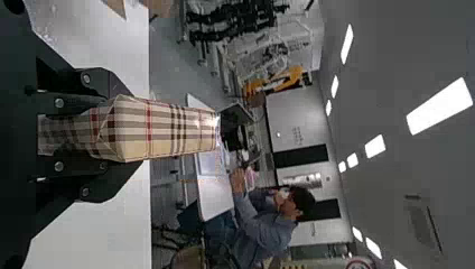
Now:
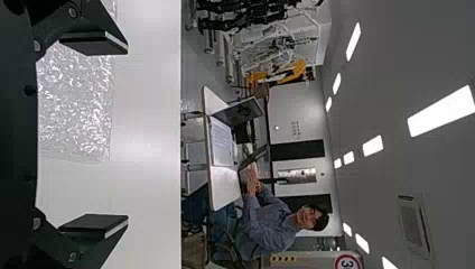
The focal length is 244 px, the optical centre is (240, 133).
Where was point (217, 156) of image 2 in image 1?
[205, 165]
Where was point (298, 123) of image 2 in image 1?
[299, 129]
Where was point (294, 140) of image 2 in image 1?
[296, 146]
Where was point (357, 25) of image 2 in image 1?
[349, 27]
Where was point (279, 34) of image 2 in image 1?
[272, 41]
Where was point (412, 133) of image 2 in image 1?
[413, 131]
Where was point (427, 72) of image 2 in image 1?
[421, 68]
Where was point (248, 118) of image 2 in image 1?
[237, 124]
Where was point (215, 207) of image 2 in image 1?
[205, 217]
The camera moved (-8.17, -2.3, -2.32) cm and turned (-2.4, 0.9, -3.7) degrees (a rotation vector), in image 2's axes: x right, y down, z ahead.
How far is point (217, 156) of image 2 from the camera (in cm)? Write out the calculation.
Same point in image 1: (205, 165)
Lens distortion: small
Corrected for the turn = (205, 165) rotated by (2.4, -0.9, 3.7) degrees = (200, 152)
Shift in x = 200 - 217 = -17 px
Pixels from centre = 200 - 240 = -40 px
Depth = (focal length * move right - pixels from centre * move ahead) / shift = (244 * (-8.17) - (-40) * (-2.32)) / (-17) = (-1993.48 - 92.8) / (-17) = -2086.28 / (-17) = 122.7 cm
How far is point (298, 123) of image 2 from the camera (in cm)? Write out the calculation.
Same point in image 1: (299, 129)
Lens distortion: small
Corrected for the turn = (299, 129) rotated by (2.4, -0.9, 3.7) degrees = (295, 122)
Shift in x = 295 - 298 = -3 px, too small to triangulate
Depth ≈ 694.9 cm
